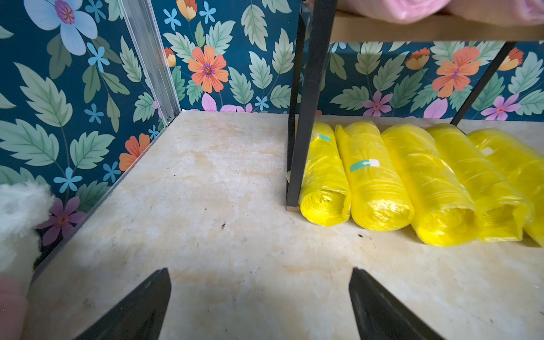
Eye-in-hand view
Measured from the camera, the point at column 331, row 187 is 18 centimeters away.
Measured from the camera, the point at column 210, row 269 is 19 centimeters away.
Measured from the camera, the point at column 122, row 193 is 27 centimeters away.
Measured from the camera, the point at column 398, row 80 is 39 centimeters away.
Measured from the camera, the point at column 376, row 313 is 8 centimeters away.
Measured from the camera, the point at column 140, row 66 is 39 centimeters away.
